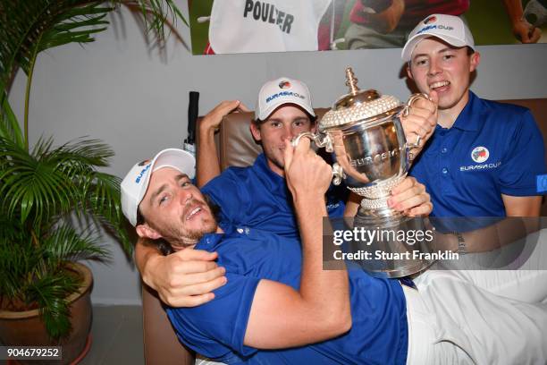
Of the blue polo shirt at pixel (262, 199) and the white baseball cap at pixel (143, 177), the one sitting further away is the blue polo shirt.
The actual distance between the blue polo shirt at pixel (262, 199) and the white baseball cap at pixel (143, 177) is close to 38 centimeters.
